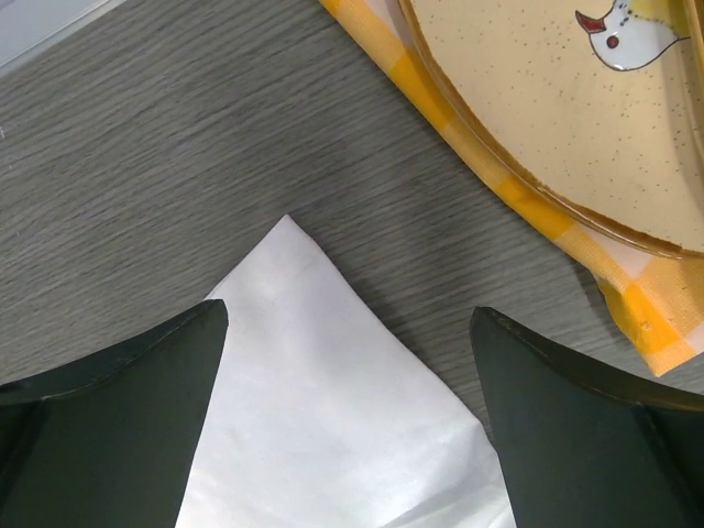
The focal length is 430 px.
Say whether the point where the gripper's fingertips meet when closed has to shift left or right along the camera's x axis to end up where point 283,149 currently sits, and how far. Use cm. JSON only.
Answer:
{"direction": "left", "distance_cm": 2.5}

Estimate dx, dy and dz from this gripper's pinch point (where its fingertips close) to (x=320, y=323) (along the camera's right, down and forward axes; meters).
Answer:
(-0.011, 0.007, 0.030)

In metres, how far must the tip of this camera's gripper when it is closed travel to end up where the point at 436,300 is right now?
0.042

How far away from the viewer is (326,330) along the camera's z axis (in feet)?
0.591

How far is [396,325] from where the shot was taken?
17.6 centimetres

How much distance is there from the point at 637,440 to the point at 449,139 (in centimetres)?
10.5

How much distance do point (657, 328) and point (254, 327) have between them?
150 mm

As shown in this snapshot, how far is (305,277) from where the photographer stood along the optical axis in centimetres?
17.7

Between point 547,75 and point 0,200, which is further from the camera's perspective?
point 0,200

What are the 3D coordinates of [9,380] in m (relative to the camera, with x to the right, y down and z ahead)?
(-0.172, 0.058, 0.213)

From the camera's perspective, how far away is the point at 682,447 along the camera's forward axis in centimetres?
5.5

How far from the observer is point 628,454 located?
2.54 inches

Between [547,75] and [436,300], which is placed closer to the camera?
[547,75]

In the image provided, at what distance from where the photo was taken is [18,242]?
19.8cm

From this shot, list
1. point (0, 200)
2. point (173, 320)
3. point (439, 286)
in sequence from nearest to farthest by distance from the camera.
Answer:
point (173, 320), point (439, 286), point (0, 200)

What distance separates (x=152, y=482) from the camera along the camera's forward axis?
0.097 meters

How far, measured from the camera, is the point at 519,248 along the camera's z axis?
0.533 feet

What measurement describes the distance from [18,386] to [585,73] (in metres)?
0.161

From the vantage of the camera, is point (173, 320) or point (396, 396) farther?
point (396, 396)

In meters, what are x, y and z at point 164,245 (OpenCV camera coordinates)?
(-0.082, -0.008, 0.186)

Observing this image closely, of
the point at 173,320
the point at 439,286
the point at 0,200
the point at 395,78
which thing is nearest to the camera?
the point at 173,320

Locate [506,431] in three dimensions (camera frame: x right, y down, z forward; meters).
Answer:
(0.041, 0.045, 0.115)

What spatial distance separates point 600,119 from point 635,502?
107 millimetres

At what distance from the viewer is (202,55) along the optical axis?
6.66 inches

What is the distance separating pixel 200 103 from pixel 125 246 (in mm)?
71

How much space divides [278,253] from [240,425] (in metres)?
0.083

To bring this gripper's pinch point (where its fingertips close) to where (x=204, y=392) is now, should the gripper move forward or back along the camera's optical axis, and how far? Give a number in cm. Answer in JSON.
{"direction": "back", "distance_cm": 1.9}
